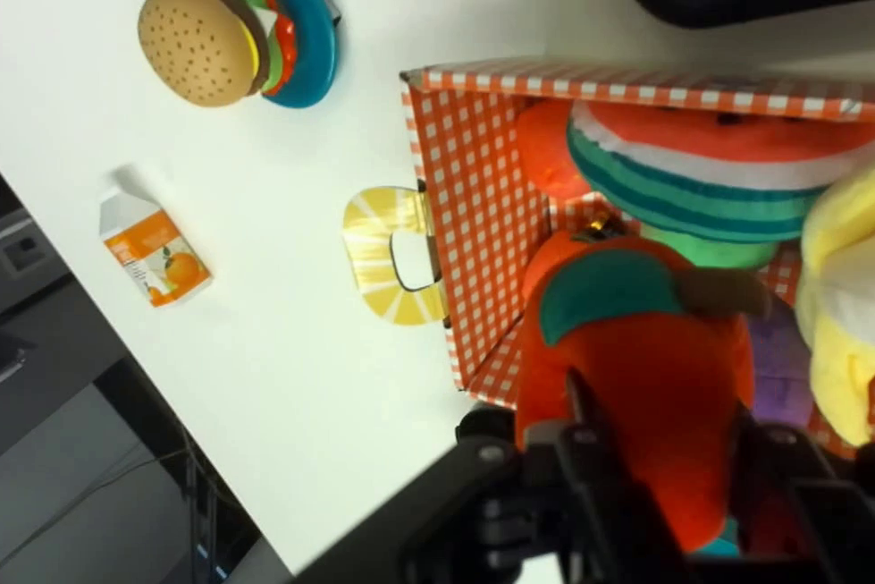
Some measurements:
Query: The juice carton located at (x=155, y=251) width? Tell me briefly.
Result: Just about 5.5 cm.
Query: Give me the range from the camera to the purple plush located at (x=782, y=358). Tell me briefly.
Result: 28.2 cm or so.
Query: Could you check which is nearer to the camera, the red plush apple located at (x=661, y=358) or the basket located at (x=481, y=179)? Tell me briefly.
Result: The red plush apple is closest.
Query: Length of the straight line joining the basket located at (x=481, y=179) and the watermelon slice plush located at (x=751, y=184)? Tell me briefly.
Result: roughly 13.4 cm
